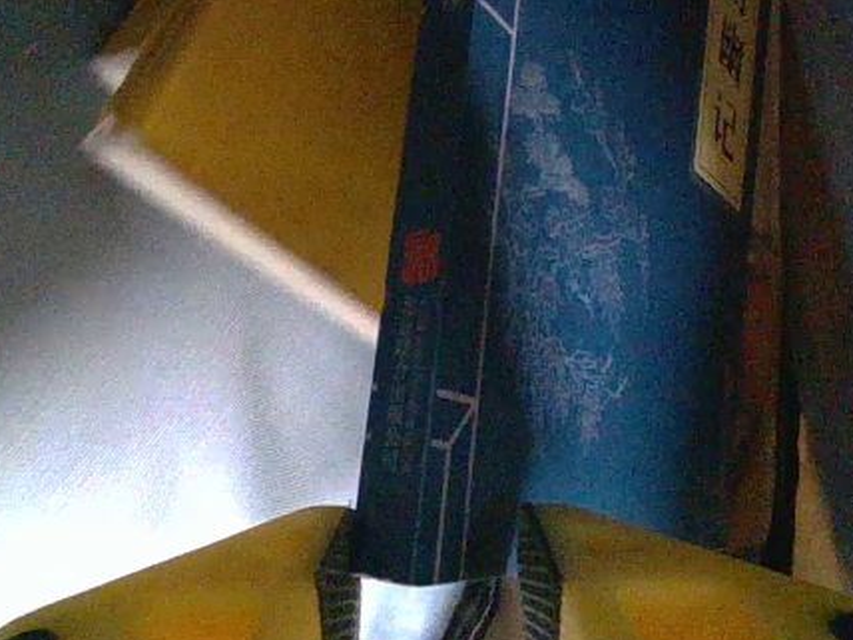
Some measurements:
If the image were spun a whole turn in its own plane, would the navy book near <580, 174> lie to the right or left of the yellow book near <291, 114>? Right.
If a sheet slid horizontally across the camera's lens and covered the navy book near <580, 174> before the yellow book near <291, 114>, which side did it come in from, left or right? Right.
